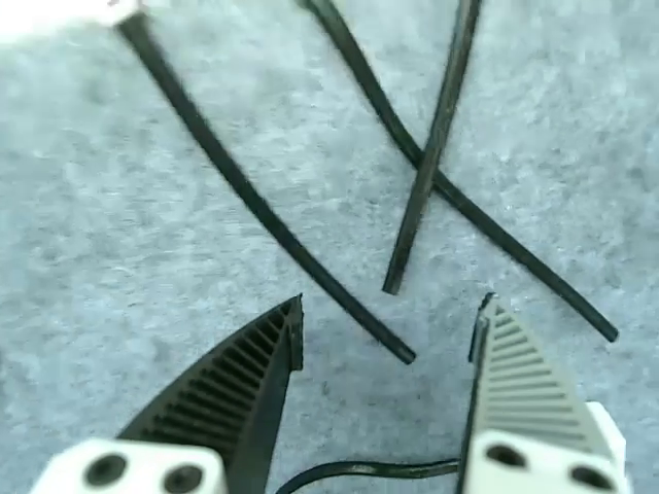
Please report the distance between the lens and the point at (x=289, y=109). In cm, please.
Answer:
Roughly 12 centimetres from the viewpoint.
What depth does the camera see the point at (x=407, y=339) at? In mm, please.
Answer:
Its depth is about 161 millimetres.
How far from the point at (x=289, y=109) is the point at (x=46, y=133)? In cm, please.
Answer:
Estimated: 7 centimetres.
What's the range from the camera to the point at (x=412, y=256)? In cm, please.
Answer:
The camera is 14 centimetres from the point at (x=412, y=256).
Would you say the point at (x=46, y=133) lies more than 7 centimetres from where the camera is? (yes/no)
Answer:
Yes.
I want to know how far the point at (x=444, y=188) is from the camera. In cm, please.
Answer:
It's 13 centimetres away.
